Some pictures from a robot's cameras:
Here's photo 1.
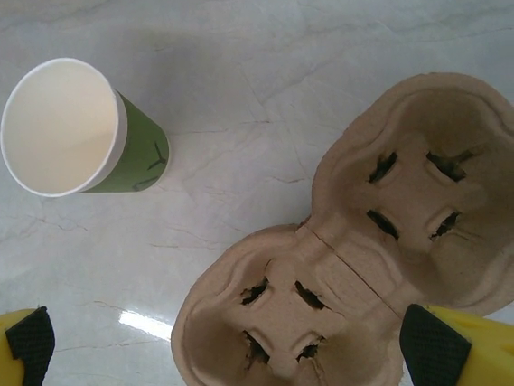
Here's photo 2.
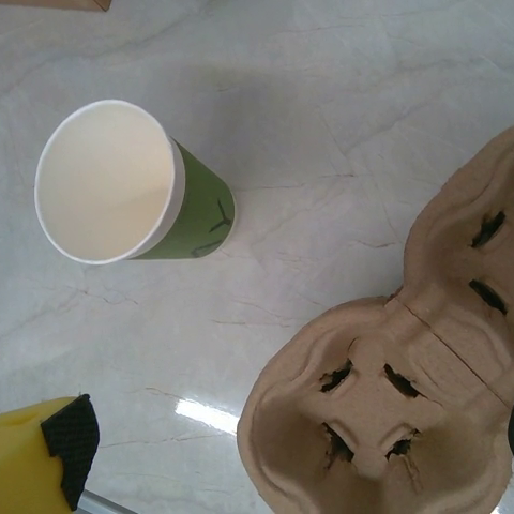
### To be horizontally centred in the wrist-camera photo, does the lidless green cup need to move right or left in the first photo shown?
right

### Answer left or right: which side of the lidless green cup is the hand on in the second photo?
right

